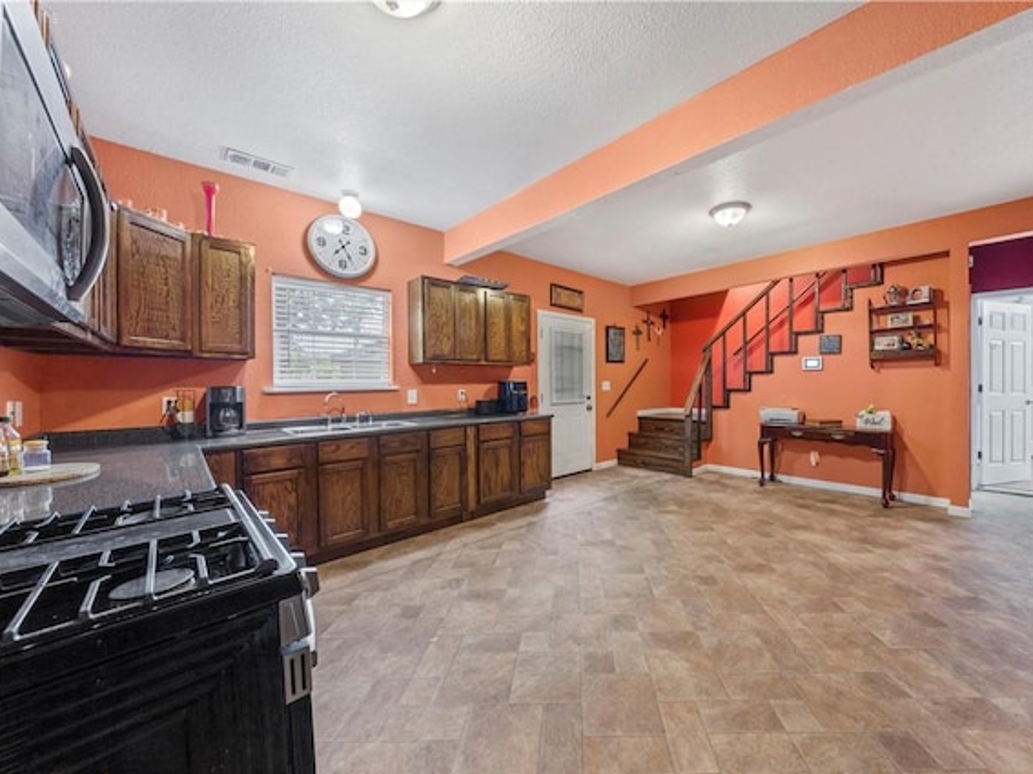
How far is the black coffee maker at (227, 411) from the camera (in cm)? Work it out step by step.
Opposite edges: (225, 385), (224, 434)
Actual span ~ 32.7 cm
Apparent span = sqrt((225 - 224)**2 + (434 - 385)**2) = 49 px
Focal length ~ 430 px
Depth = focal length * actual span / apparent span = 430 * 32.7 / 49 = 287.0 cm
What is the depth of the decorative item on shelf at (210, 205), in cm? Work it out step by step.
Opposite edges: (209, 180), (209, 235)
Actual span ~ 36.7 cm
Apparent span = 235 - 180 = 55 px
Depth = focal length * actual span / apparent span = 430 * 36.7 / 55 = 286.9 cm
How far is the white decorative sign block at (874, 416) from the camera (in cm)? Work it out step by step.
Opposite edges: (855, 420), (893, 420)
Actual span ~ 38.9 cm
Apparent span = 893 - 855 = 38 px
Depth = focal length * actual span / apparent span = 430 * 38.9 / 38 = 440.2 cm
